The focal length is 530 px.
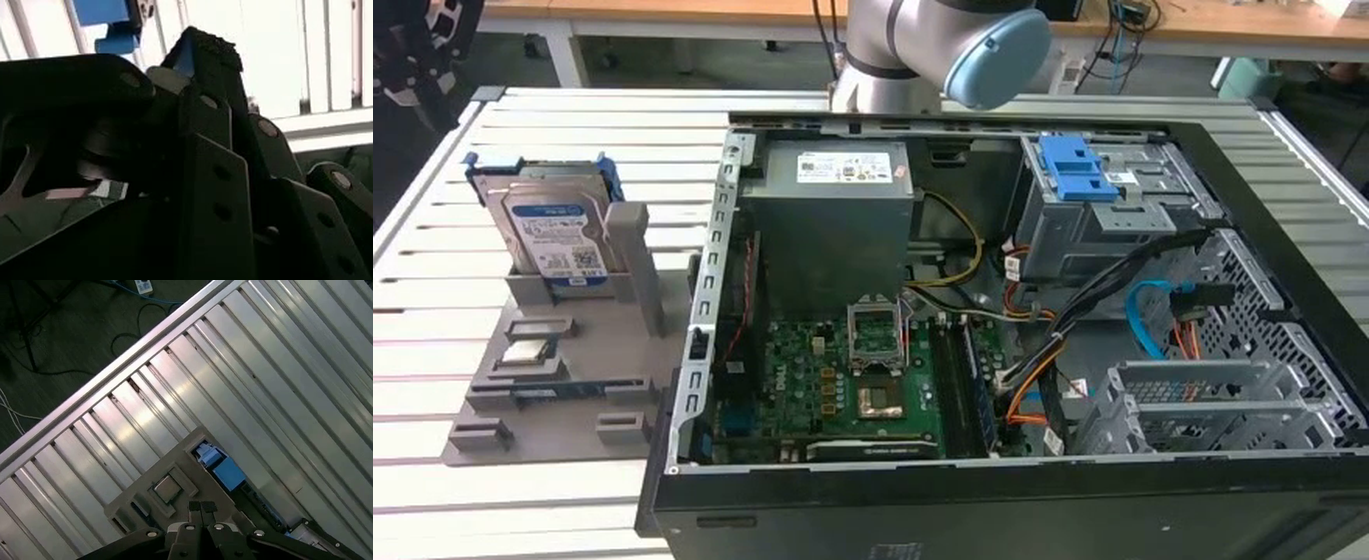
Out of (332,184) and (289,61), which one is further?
(289,61)

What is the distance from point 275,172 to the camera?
0.113 m

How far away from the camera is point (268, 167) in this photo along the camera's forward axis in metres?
0.113

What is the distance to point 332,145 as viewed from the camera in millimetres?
438

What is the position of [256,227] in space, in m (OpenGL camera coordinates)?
(0.014, -0.017, -0.107)

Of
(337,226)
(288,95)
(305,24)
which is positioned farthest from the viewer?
(288,95)

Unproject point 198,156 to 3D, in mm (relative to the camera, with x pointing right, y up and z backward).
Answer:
(2, -3, -94)

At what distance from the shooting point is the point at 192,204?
0.270ft

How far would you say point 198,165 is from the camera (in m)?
0.092

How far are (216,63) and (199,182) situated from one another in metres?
0.068

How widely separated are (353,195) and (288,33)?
281mm

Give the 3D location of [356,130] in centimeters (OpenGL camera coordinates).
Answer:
(13.7, 0.9, -43.1)

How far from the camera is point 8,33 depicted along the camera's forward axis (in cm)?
38.6

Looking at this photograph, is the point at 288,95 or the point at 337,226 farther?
the point at 288,95

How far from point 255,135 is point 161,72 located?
0.099 ft

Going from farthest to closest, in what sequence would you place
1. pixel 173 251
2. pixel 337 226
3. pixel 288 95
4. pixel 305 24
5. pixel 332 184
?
pixel 288 95
pixel 305 24
pixel 332 184
pixel 337 226
pixel 173 251

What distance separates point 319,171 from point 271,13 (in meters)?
0.270

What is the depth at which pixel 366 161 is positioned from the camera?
4.842 feet

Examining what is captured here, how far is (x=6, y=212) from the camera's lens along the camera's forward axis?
0.303 ft

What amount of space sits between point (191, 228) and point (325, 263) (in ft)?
0.075

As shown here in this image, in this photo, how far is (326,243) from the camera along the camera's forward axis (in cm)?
9.0

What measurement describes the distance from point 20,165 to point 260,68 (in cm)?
32.0

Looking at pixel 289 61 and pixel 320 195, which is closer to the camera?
pixel 320 195
